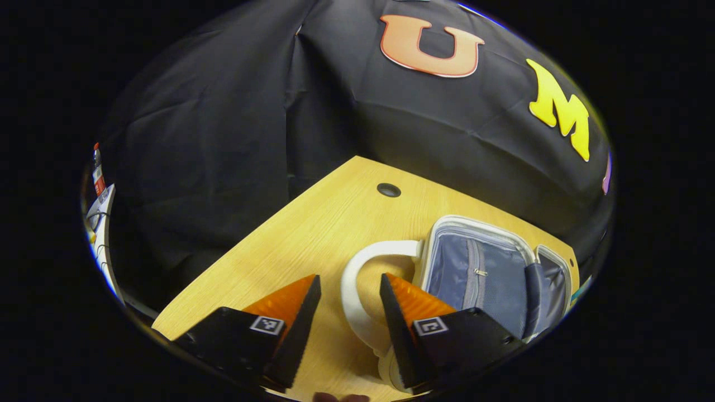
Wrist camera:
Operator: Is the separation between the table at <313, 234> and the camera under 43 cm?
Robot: yes
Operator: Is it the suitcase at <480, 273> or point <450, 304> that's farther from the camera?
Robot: suitcase at <480, 273>
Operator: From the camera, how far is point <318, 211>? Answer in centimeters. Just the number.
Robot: 28
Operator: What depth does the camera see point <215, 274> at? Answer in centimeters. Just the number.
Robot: 14
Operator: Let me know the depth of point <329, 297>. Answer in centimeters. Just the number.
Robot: 16
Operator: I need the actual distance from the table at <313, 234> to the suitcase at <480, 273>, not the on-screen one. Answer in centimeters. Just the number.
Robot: 23
